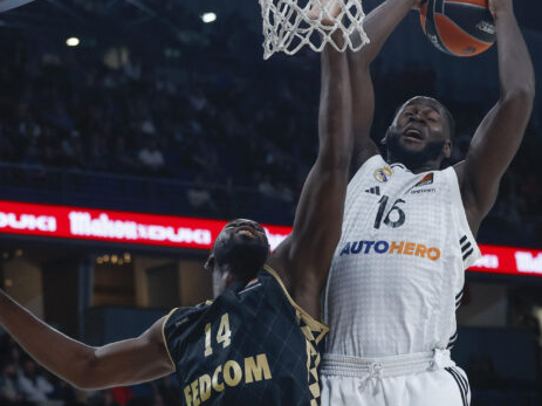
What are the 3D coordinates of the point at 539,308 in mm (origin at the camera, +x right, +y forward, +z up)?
(4785, 19254, -1881)

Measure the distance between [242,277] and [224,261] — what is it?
78 millimetres

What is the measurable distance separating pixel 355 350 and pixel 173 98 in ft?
41.5

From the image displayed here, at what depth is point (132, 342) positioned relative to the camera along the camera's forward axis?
354 cm

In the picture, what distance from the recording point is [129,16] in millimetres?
16572

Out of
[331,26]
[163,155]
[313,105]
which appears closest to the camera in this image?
[331,26]

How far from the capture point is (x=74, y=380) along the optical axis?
3555mm

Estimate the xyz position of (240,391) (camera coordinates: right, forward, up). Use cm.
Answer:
(-9, 319, -56)

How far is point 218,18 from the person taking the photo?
17944mm

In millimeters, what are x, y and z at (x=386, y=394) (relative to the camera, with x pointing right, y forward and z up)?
(345, 3221, -572)

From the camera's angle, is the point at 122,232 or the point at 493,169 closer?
the point at 493,169

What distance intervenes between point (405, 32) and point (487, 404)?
8178mm

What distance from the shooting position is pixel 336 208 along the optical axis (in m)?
3.14

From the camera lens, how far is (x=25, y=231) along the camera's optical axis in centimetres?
1158

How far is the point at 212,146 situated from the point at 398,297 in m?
11.9

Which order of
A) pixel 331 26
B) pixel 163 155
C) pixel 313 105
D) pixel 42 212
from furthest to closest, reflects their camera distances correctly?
pixel 313 105 > pixel 163 155 > pixel 42 212 > pixel 331 26

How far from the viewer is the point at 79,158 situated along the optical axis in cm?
1291

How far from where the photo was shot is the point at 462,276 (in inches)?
137

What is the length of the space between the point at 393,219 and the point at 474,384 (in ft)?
40.4

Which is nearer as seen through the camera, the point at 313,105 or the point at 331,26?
the point at 331,26

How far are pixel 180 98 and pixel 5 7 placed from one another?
38.1 ft

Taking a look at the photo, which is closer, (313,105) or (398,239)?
(398,239)

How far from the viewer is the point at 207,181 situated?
13934mm
